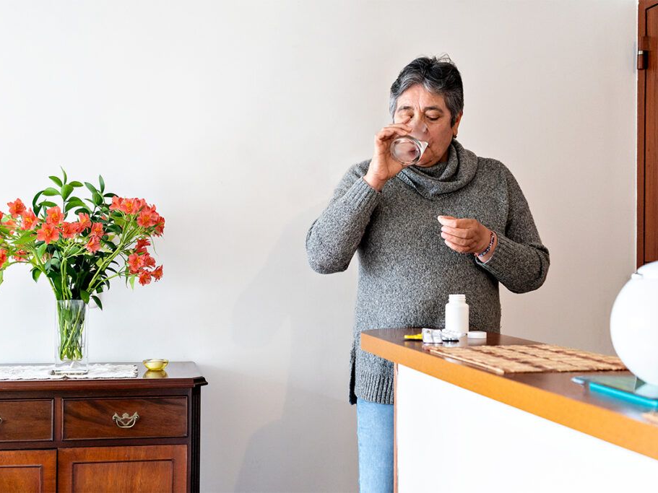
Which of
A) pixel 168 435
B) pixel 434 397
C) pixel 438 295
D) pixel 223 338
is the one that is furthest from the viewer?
pixel 223 338

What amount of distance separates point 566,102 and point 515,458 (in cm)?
198

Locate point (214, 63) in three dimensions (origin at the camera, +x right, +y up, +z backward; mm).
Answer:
(-374, 595, -2472)

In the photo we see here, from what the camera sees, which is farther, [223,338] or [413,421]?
[223,338]

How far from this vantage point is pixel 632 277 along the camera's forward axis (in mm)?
880

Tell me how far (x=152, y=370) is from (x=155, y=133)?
0.77 m

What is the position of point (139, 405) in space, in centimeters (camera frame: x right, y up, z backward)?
(-51, -42, -202)

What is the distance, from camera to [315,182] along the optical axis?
2529 mm

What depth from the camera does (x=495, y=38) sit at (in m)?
2.69

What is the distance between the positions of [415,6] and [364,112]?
0.41m

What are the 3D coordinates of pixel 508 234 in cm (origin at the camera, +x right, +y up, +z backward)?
(43, 3, -182)

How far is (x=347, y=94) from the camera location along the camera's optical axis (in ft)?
8.41

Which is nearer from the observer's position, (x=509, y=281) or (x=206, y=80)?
(x=509, y=281)

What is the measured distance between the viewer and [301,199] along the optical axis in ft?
8.26

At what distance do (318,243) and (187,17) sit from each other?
3.80ft

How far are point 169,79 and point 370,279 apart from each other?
112 cm

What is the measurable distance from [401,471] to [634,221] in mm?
1731

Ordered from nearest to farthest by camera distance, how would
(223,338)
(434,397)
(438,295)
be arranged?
(434,397) < (438,295) < (223,338)

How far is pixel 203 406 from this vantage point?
8.00 ft

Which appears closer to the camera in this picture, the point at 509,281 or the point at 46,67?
the point at 509,281

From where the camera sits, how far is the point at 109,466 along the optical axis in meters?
2.00

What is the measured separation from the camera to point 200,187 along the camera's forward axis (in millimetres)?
2452

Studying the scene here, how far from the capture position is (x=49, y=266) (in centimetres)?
207
